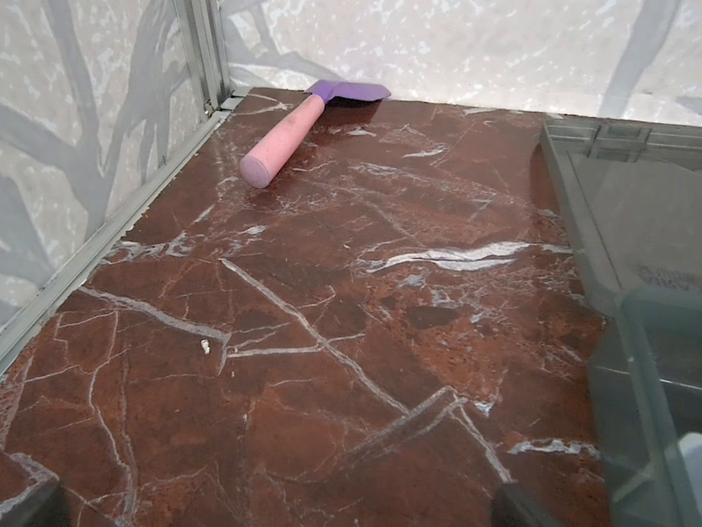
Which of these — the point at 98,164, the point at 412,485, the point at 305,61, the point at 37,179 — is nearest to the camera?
the point at 412,485

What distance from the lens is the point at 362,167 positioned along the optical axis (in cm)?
33.1

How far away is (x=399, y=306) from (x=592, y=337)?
95 mm

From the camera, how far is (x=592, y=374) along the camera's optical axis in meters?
0.208

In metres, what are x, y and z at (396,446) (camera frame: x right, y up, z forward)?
(0.018, -0.074, 0.185)

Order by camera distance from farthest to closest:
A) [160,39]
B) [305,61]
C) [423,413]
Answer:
[305,61]
[160,39]
[423,413]

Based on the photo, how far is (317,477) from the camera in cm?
17.4

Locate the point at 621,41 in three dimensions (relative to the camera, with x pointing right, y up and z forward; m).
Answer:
(0.215, 0.169, 0.384)

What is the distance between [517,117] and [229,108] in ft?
0.910

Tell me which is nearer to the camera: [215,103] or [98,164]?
[98,164]

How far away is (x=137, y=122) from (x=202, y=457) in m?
0.319

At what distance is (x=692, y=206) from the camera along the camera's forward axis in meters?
0.303

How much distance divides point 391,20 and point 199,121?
0.228 metres

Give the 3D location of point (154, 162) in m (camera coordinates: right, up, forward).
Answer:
(-0.205, 0.097, 0.409)

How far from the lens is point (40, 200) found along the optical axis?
11.28 inches

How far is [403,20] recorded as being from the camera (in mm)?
403

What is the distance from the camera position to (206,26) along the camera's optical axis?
42.3cm

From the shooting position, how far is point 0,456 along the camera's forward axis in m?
0.167

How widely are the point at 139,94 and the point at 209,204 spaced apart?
16.2 centimetres

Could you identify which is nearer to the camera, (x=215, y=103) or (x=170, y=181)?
(x=170, y=181)

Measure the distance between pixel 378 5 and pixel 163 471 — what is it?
1.302 feet

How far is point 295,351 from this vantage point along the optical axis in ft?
0.707

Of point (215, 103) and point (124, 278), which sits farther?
point (215, 103)
